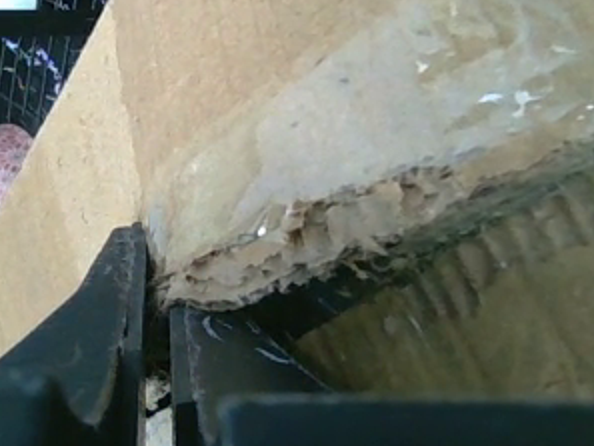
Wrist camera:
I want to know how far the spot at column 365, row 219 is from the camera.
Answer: The camera sees the spot at column 365, row 219 at a depth of 8.8 cm.
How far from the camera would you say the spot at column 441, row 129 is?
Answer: The spot at column 441, row 129 appears at a camera distance of 8.1 cm.
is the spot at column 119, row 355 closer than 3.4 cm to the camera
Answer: no
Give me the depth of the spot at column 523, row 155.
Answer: Seen from the camera, the spot at column 523, row 155 lies at a depth of 7.4 cm.
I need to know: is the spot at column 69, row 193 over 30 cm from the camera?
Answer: no
